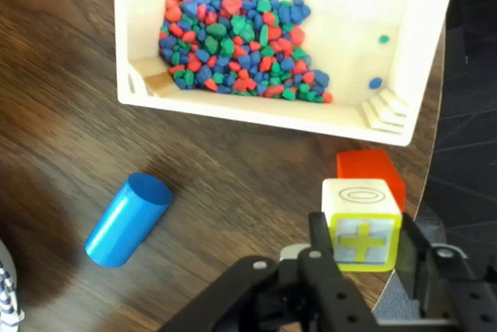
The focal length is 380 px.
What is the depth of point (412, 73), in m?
0.164
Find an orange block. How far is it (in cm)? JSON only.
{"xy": [366, 163], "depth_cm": 21.5}
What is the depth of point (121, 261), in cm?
24.9
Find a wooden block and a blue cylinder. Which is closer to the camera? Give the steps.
Wooden block: pixel (359, 205), depth ≈ 15.4 cm
Blue cylinder: pixel (142, 200), depth ≈ 22.5 cm
Compare the depths: 15.4 < 22.5
Closer to the camera: wooden block
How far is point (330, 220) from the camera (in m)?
0.153
